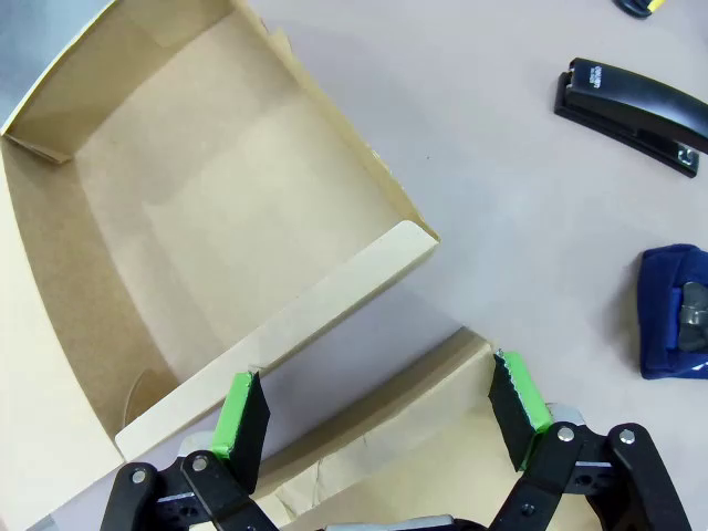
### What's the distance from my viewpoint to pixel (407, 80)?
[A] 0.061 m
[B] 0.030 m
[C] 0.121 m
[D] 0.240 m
[D] 0.240 m

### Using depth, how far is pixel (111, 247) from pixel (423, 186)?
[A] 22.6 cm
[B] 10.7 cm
[A] 22.6 cm

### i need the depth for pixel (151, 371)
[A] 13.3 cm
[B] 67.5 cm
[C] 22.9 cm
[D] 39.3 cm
[C] 22.9 cm

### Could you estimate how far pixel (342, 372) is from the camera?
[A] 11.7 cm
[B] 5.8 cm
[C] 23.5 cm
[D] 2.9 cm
[C] 23.5 cm

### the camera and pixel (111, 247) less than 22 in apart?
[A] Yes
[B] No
[A] Yes

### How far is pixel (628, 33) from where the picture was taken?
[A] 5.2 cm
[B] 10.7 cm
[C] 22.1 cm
[C] 22.1 cm

